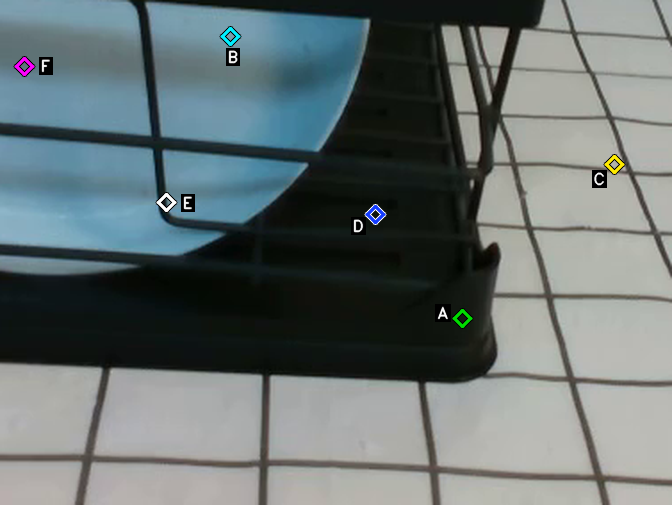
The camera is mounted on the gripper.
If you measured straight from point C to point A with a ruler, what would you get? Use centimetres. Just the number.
15.3
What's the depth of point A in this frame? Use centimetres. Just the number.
33.9
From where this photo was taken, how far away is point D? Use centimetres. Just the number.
38.6
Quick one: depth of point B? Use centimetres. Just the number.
33.9
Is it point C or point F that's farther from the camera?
point C
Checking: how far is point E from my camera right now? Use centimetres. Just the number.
34.3
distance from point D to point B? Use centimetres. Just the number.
8.6
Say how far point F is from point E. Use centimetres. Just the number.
6.1
